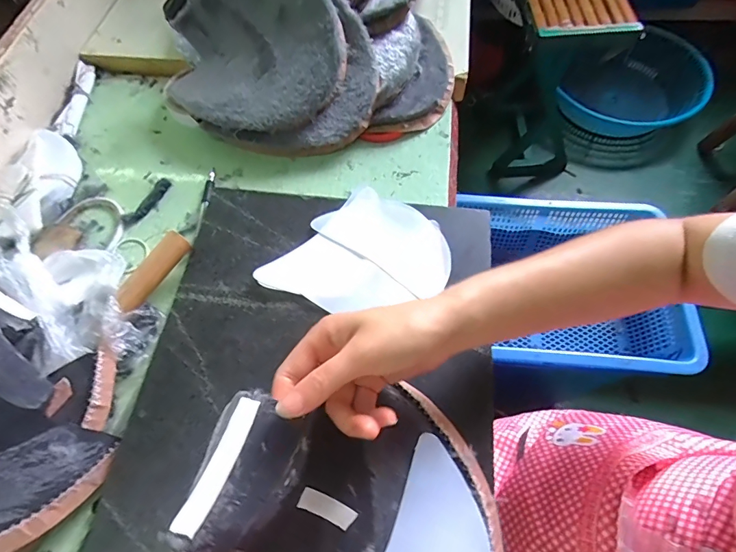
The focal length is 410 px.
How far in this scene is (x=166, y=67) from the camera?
56.7cm

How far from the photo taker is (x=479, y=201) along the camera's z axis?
2.387 ft

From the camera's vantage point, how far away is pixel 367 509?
287 millimetres

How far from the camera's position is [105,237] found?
17.97 inches

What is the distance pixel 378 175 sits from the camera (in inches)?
19.14

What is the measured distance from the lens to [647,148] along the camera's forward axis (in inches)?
58.27

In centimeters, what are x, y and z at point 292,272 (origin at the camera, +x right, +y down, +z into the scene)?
(-7.2, -0.4, 39.7)

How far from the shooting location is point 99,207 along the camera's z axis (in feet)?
1.549

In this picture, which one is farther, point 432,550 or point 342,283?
point 342,283

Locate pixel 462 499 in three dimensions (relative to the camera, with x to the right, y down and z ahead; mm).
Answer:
(69, 163, 302)

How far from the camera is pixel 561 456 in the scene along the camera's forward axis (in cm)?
40.0

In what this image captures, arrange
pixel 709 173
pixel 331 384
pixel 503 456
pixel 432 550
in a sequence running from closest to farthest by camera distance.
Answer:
pixel 331 384
pixel 432 550
pixel 503 456
pixel 709 173

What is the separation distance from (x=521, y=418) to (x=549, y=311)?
0.781 ft

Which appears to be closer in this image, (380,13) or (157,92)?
(380,13)

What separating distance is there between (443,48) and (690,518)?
544 mm

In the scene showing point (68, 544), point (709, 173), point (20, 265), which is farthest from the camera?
point (709, 173)

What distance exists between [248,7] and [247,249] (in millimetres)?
284

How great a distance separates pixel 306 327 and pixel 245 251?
4.16 inches

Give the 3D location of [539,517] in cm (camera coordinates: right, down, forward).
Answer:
(15.2, 21.4, 36.8)

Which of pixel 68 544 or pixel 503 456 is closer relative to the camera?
pixel 68 544

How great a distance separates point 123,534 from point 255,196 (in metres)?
0.316

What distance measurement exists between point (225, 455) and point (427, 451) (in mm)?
149

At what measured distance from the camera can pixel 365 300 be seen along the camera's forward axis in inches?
15.42
